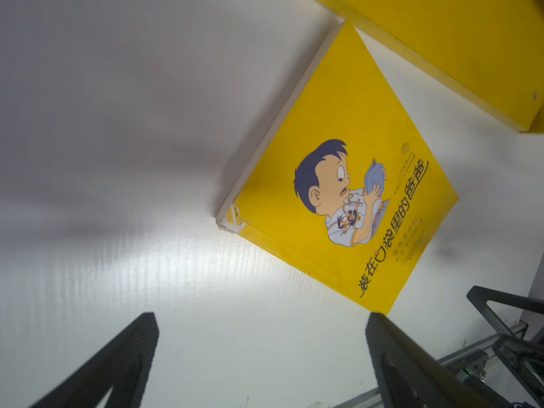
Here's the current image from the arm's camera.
closer to viewer the spot at pixel (201, 189) vs the spot at pixel (476, 166) - the spot at pixel (201, 189)
dist the spot at pixel (522, 234) to the spot at pixel (359, 28) - 475 mm
dist the spot at pixel (335, 68) to the spot at pixel (459, 71) - 150 mm
